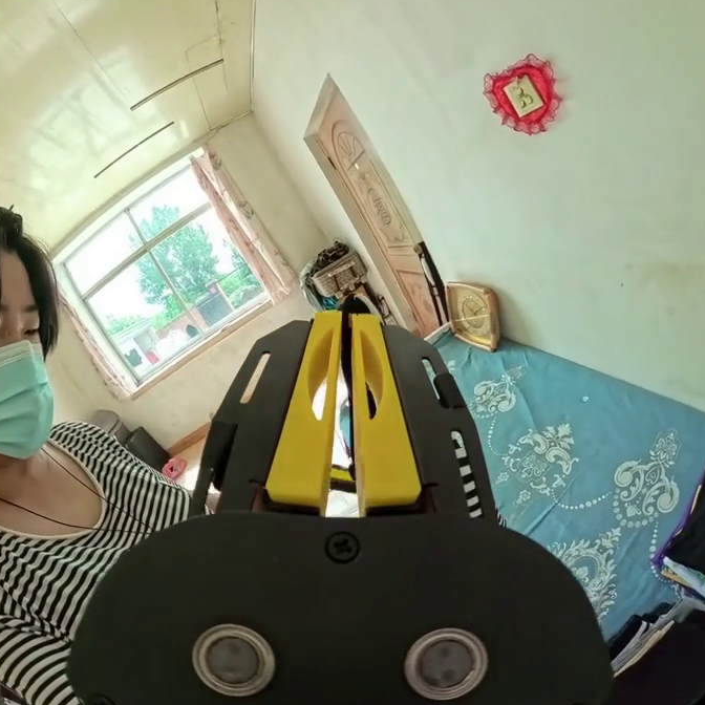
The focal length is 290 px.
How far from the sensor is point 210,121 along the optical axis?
2.06 meters

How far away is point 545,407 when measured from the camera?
86.2 centimetres

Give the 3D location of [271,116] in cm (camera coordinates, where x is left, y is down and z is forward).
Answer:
(70.8, -203.8, 197.4)

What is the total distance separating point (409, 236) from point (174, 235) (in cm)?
262.2

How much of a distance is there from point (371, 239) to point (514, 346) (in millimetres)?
1380

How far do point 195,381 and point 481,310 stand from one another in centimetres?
300.6

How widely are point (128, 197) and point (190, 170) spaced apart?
30.19 inches

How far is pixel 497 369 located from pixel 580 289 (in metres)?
0.49

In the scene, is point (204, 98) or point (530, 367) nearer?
point (530, 367)

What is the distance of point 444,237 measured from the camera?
3.937 ft

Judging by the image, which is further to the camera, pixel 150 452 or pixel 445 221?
pixel 150 452

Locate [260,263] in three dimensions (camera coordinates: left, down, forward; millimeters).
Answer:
(930, -885, 2778)

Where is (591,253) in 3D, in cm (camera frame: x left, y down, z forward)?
(-65.4, -24.8, 61.3)

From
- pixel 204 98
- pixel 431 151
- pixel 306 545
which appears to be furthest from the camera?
pixel 204 98

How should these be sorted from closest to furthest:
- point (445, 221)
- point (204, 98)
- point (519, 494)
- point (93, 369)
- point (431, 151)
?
point (519, 494) < point (431, 151) < point (445, 221) < point (204, 98) < point (93, 369)

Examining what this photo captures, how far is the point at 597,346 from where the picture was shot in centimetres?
76.8

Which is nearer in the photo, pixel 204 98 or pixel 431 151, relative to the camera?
pixel 431 151

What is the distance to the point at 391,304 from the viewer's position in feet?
8.00

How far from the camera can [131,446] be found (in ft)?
8.85

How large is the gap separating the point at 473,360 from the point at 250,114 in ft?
10.26

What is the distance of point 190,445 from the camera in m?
3.21

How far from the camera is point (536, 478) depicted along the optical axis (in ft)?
2.30

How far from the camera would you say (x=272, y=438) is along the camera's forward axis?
0.07m
